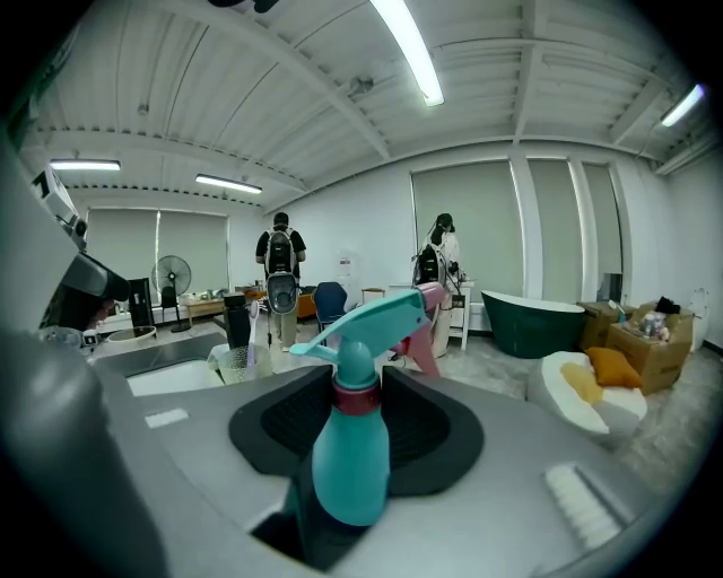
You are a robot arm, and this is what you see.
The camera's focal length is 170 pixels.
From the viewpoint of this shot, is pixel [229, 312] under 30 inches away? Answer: yes
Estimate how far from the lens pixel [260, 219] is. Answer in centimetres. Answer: 436.6 centimetres.
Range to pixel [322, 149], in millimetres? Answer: The camera is 2248 millimetres from pixel [322, 149].
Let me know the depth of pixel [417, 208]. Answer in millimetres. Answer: About 2470 millimetres.
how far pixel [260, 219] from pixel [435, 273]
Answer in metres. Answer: Looks like 4.801 metres.
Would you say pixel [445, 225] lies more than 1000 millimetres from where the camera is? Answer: yes
